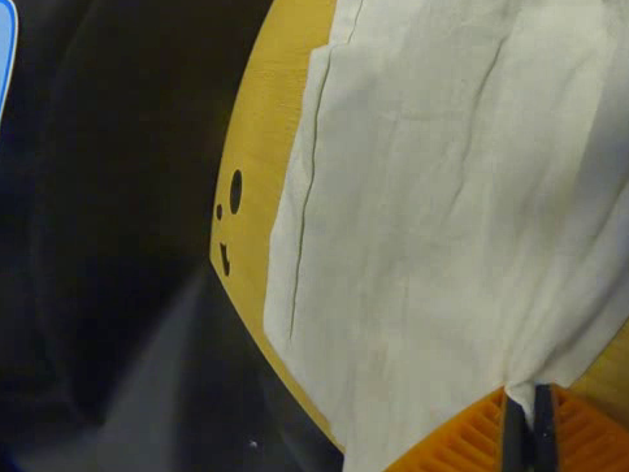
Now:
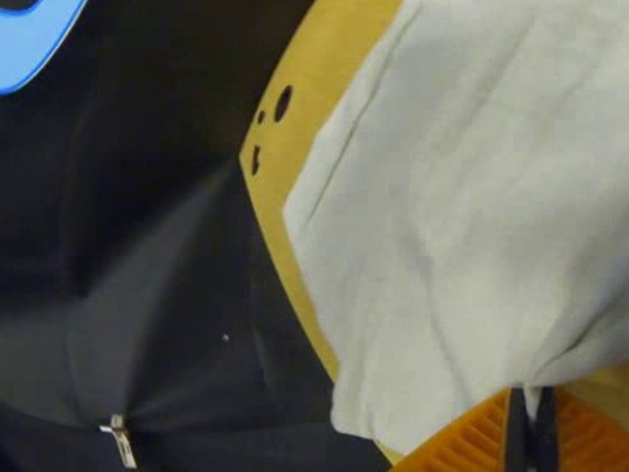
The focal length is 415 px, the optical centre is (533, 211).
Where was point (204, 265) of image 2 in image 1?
[208, 378]
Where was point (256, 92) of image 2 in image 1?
[208, 187]
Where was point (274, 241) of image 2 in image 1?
[262, 340]
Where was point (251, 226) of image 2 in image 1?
[240, 330]
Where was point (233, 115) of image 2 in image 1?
[190, 216]
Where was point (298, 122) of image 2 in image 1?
[255, 209]
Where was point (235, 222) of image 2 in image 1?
[224, 331]
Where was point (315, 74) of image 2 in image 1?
[259, 151]
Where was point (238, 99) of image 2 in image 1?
[191, 198]
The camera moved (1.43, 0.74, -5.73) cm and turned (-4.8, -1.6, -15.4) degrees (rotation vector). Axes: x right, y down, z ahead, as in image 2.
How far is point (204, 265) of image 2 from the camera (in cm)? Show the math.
In image 1: (208, 378)
Lens distortion: too large to triangulate
Depth by eye ~ 49.1 cm
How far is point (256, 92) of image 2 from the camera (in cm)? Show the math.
In image 1: (208, 187)
Lens distortion: too large to triangulate
Depth by eye ~ 53.7 cm
